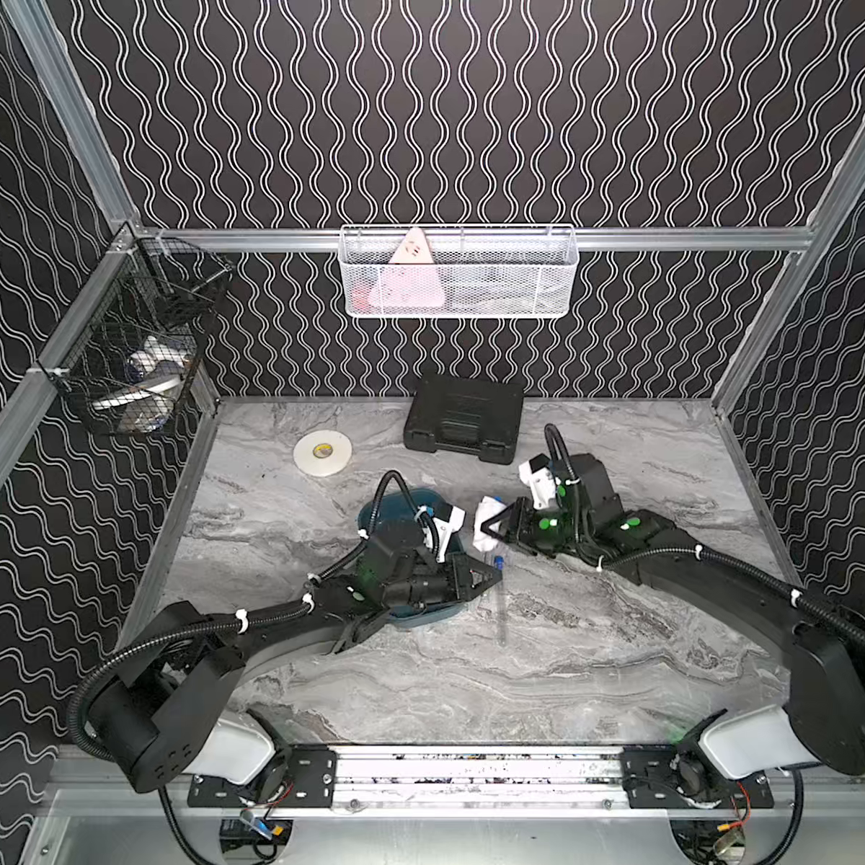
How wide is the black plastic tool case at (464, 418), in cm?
23.6
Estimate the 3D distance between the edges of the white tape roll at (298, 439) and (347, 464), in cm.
12.0
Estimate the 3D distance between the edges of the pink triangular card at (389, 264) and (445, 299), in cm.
11.7
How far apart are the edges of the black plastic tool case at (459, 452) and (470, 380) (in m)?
0.186
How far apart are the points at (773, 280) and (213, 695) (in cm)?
115.0
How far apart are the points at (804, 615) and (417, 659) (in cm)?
56.5
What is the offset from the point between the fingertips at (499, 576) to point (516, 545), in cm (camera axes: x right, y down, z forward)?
1.6, -5.7, -6.2
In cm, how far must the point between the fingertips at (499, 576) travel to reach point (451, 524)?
11.1
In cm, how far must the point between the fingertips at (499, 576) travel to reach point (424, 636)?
18.7
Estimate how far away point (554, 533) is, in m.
0.723
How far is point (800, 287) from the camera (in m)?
1.005
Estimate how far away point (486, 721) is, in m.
0.810
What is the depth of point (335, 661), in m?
0.870
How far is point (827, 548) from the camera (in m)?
0.929
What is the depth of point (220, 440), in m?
1.165
